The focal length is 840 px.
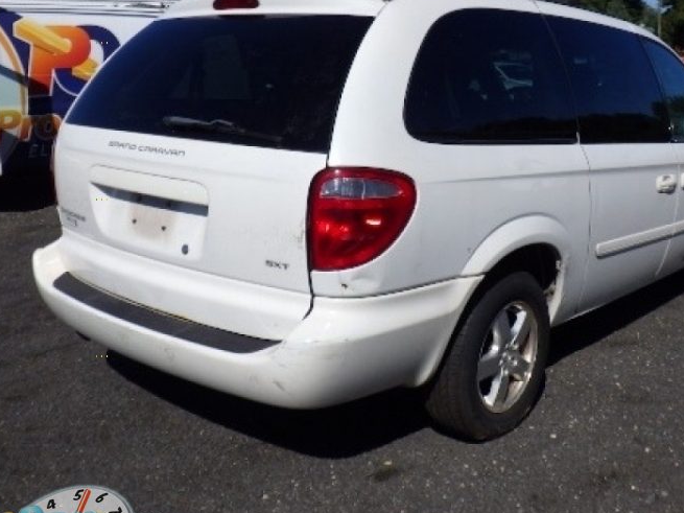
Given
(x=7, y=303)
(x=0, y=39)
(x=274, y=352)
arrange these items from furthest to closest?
(x=0, y=39), (x=7, y=303), (x=274, y=352)

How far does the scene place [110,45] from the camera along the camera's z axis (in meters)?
8.47

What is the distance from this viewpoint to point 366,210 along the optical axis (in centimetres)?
267

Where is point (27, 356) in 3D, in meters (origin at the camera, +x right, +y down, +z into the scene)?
(-1.55, 0.49, 4.26)

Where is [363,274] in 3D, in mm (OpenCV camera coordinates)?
(71, 56, 2683)

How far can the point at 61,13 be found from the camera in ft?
26.9

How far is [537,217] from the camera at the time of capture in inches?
129

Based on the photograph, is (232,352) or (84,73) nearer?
(232,352)

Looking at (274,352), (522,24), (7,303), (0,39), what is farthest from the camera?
(0,39)

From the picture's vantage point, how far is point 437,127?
9.55 feet

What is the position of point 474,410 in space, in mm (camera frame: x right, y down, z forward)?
(508, 586, 3222)

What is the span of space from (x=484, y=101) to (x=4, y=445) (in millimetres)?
2273

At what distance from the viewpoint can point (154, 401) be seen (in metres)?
3.73

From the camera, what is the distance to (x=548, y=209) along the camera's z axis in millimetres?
3323

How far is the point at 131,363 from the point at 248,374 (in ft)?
4.99

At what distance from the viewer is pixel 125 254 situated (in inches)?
127

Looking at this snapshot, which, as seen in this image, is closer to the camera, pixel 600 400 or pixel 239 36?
pixel 239 36

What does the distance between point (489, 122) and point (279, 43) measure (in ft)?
2.74

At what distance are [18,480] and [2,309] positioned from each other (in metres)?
2.11

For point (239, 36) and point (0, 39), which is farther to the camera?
point (0, 39)

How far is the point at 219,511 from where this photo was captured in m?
2.92

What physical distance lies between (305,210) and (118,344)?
39.8 inches

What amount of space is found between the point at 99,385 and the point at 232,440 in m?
0.86
